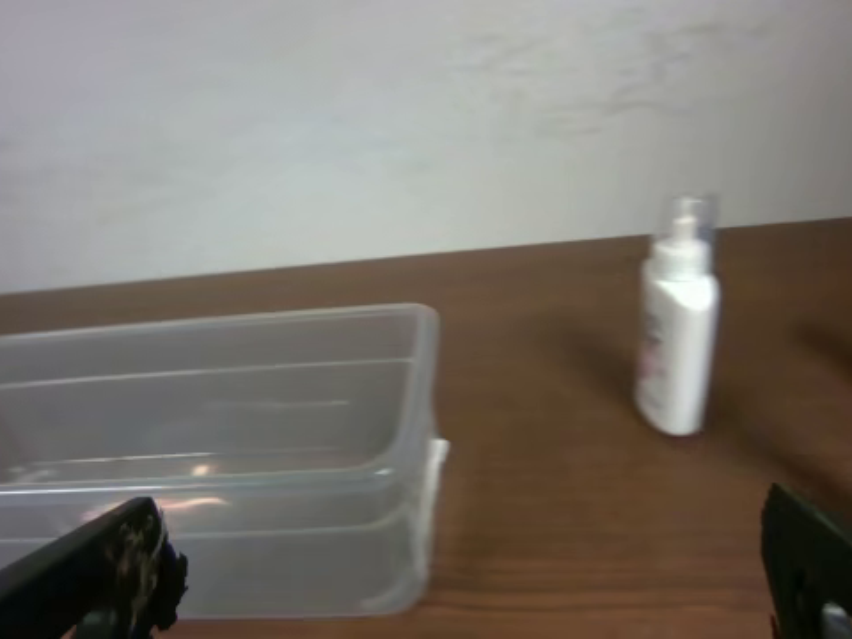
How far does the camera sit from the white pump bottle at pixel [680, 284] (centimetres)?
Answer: Approximately 30.0 cm.
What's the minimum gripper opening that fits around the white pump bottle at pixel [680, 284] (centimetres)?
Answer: Looks like 3.6 cm.
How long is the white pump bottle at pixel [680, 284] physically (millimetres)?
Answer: Best guess, 137 mm.
